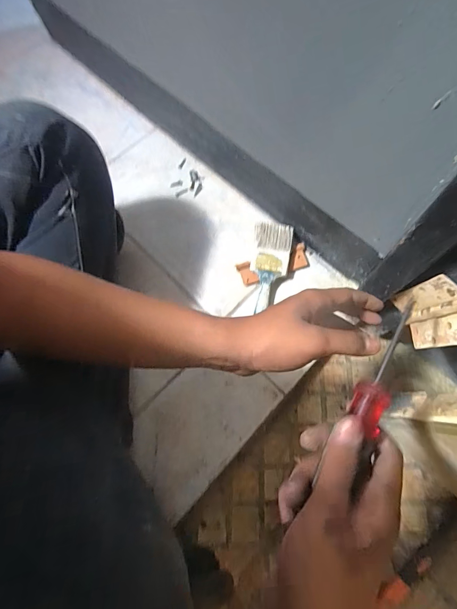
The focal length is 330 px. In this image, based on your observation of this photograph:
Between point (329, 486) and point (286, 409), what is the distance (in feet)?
1.034

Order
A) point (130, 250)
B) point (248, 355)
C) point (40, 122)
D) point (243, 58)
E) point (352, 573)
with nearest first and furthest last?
point (352, 573) → point (248, 355) → point (40, 122) → point (243, 58) → point (130, 250)

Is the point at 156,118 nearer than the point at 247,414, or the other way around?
the point at 247,414

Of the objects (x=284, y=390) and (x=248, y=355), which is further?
(x=284, y=390)

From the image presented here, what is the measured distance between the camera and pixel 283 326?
0.297m

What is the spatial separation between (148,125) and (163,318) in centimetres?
55.1

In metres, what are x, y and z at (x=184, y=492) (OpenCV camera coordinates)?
(-0.051, 0.242, 0.501)

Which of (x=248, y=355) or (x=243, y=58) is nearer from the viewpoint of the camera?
(x=248, y=355)

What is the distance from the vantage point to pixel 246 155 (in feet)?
1.607

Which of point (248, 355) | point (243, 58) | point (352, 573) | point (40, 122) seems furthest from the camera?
point (243, 58)

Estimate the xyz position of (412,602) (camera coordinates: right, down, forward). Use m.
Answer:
(0.246, 0.382, 0.478)

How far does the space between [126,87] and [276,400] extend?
66.7 cm

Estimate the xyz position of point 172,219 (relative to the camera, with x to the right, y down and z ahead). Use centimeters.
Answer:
(-10.1, -16.3, 61.6)

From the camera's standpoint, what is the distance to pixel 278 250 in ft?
1.795

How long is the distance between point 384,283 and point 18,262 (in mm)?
370

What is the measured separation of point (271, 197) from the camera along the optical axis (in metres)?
0.537

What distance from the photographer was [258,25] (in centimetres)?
38.0

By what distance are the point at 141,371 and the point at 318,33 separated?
0.541 m

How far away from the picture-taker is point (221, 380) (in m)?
0.540

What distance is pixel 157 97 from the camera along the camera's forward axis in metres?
0.568

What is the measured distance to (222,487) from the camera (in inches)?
20.00

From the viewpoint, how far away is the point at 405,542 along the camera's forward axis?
0.481 metres

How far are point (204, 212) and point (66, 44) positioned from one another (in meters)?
0.517
